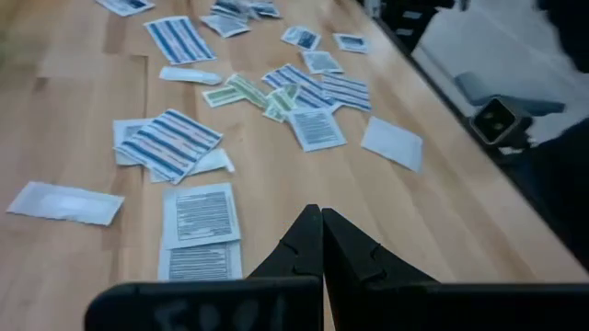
Question: Would the jaws have to travel up or down in the wrist-cam image to be aimed directly at the text-printed packet at (201, 223)?
Answer: down

Question: What's the sideways correction so the jaws line up with the small packet at (46, 200)?
Answer: 6.8 inches left

Question: how far from the striped packet at (180, 42) are the gripper tips right now
Answer: 12.5 inches

